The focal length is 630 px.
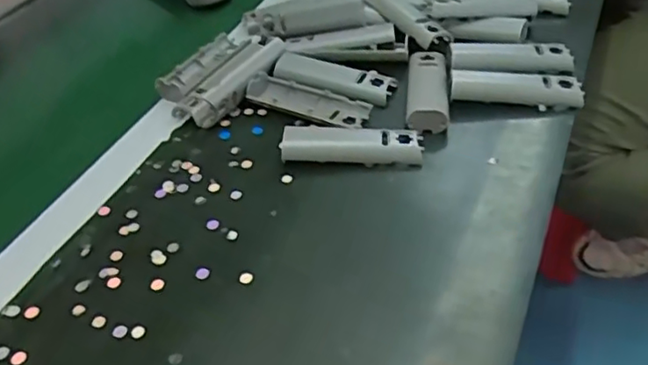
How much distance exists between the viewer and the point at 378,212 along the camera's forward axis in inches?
16.68

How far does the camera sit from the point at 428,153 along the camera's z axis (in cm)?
48.3

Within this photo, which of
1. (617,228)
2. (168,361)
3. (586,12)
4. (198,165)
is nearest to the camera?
(168,361)

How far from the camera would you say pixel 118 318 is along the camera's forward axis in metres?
0.382

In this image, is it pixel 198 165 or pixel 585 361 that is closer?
pixel 198 165

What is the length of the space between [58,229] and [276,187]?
6.30 inches

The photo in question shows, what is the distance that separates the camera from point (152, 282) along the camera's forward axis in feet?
1.317

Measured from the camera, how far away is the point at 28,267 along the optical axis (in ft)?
1.396

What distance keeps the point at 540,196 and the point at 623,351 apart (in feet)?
3.514

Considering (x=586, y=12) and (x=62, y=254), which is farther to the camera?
(x=586, y=12)

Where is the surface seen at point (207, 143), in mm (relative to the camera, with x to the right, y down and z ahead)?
(-95, -32, 510)

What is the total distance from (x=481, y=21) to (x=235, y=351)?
0.394 metres

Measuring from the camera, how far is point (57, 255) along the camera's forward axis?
16.82 inches

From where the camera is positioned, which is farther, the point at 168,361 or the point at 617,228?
the point at 617,228

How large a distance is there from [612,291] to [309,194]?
104.3cm

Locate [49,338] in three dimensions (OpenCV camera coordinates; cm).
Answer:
(-16.5, 9.4, 37.6)

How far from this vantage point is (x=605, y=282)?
4.172 ft

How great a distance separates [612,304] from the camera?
1.291m

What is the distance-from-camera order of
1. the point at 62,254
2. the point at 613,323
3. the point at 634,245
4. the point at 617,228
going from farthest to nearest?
the point at 613,323, the point at 634,245, the point at 617,228, the point at 62,254

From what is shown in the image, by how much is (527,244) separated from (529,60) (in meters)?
0.208

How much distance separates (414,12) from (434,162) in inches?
7.50

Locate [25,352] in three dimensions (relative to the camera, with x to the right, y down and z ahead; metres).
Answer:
(-0.176, 0.100, 0.369)

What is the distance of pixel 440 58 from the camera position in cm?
55.3
